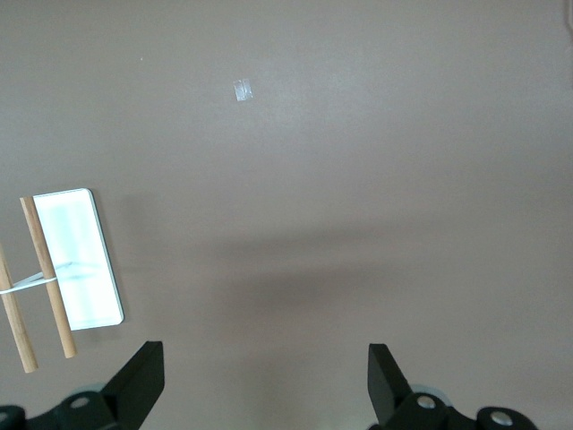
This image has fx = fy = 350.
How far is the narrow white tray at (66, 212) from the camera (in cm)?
60.4
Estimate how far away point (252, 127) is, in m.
0.544
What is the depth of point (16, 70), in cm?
54.1
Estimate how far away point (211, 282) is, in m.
0.592
